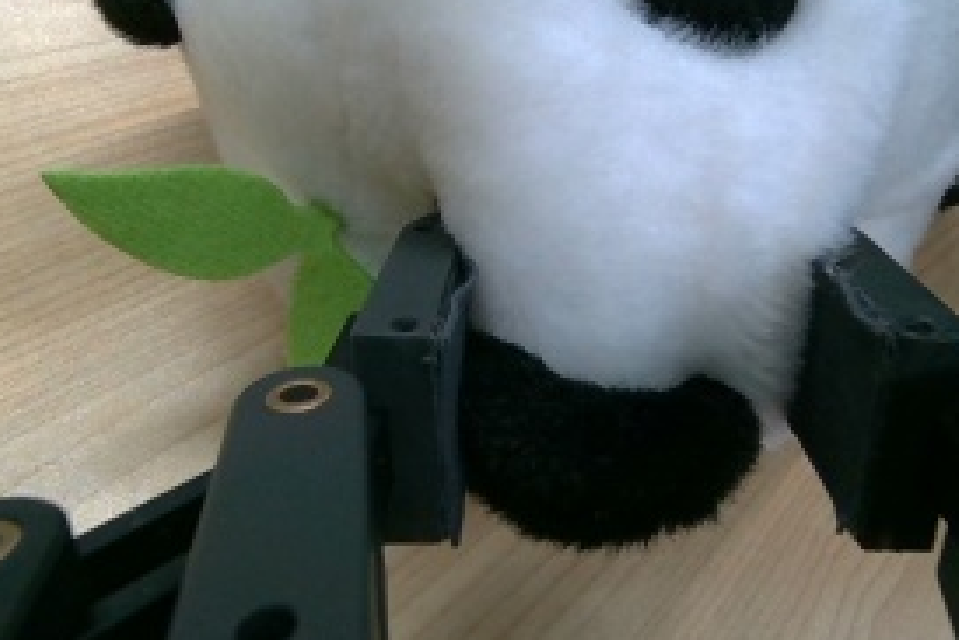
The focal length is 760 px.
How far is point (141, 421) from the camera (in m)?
0.13
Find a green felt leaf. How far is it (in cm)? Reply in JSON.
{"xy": [204, 229], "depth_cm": 10.9}
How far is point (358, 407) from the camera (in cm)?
7.0
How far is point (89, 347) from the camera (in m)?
0.13
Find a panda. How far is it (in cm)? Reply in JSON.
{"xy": [596, 103], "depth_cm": 9.0}
